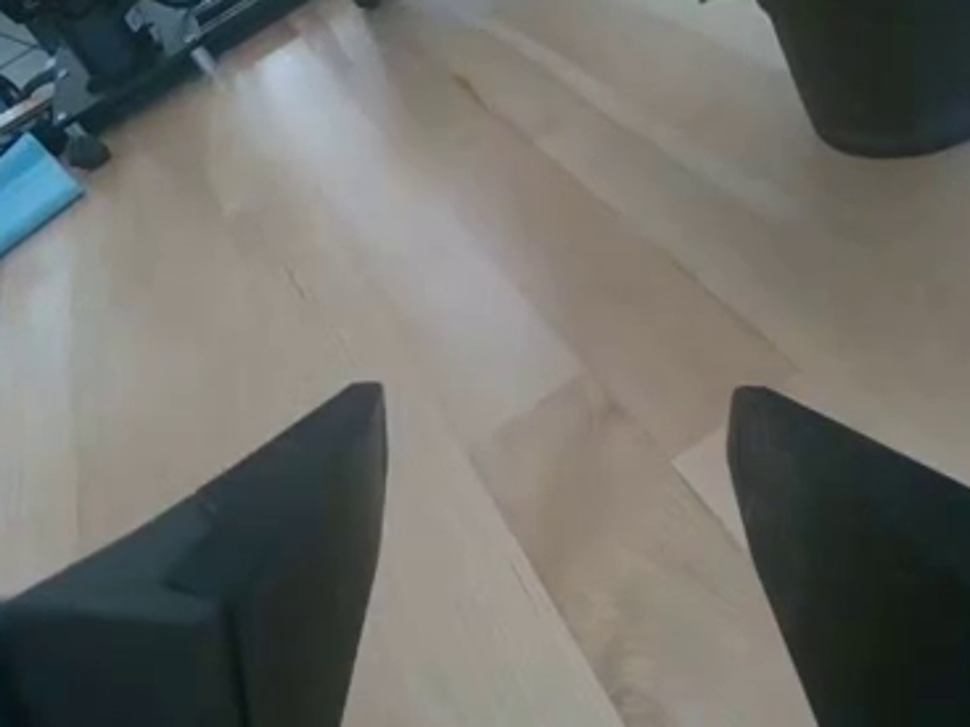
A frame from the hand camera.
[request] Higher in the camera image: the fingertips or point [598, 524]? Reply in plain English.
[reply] In the camera image, the fingertips appear higher than point [598, 524].
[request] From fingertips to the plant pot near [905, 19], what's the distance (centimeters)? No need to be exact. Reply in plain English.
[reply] The plant pot near [905, 19] is located 19 centimeters from the end effector's fingertips.
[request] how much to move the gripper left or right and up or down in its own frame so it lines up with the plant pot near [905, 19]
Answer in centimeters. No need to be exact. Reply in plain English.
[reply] The alignment correction needed for the plant pot near [905, 19] in the end effector's frame is 11 centimeters right and 4 centimeters up.
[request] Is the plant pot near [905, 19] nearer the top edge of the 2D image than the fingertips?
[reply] Yes.
